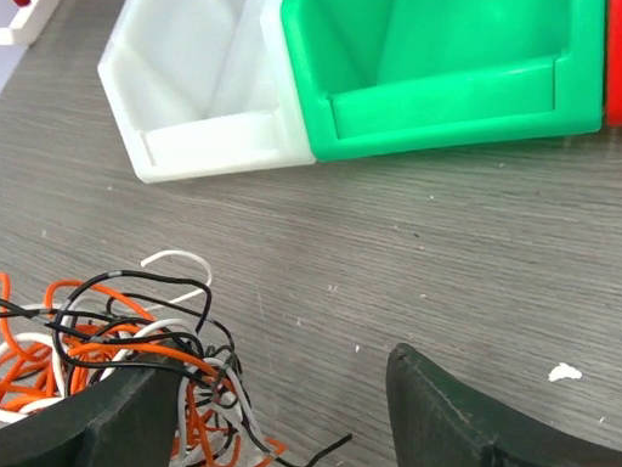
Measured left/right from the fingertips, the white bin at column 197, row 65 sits 5.8 cm left.
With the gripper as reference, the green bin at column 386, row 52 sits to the right.
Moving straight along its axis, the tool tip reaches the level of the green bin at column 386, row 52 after 20.4 cm.
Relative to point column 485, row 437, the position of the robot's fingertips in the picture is higher.
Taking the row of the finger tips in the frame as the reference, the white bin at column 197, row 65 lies above it.
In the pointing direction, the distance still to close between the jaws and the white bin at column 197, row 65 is 24.7 cm.
